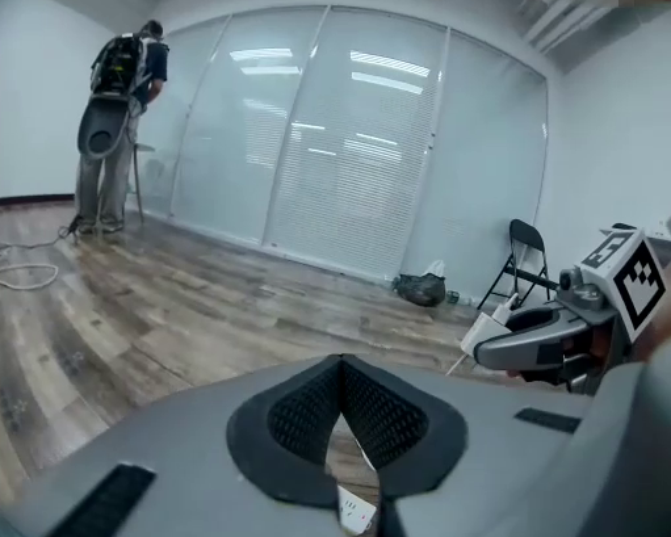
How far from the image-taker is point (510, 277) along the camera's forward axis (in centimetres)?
140.3

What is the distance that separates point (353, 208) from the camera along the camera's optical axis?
4.722 ft

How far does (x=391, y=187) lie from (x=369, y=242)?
1.477 feet

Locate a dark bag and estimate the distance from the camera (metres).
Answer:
[423,289], 1.240 metres

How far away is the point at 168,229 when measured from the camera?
1.506 m

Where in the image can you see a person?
(114, 175)

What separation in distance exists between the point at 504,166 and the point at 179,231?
2.890 m

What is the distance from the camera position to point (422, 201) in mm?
1376

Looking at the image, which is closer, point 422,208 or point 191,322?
point 191,322

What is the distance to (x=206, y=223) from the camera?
5.298 feet

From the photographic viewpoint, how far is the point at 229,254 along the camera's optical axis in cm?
134.0

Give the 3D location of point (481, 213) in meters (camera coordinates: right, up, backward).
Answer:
(1.168, 0.433, -1.335)

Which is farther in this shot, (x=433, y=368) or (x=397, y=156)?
(x=397, y=156)

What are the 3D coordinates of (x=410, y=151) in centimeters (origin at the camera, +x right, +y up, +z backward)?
(55.8, 87.0, -128.2)

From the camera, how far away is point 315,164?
1.388m

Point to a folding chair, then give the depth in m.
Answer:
[524,263], 1.348 m

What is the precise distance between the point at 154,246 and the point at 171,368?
1.130 meters

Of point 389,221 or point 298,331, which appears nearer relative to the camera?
point 298,331

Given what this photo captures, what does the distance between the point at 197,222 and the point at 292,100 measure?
1.369m

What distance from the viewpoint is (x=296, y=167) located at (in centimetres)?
140.7
